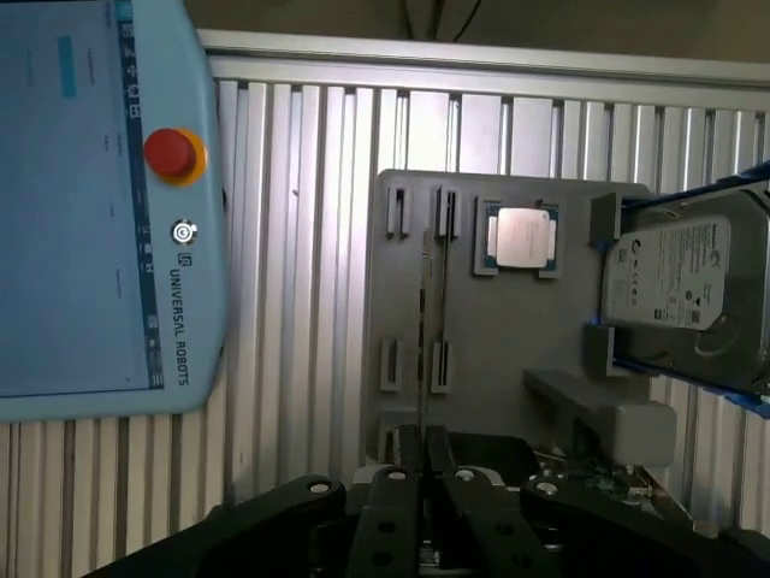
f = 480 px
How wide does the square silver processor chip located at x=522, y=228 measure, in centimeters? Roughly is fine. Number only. 4
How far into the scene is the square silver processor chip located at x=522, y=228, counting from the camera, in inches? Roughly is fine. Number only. 13
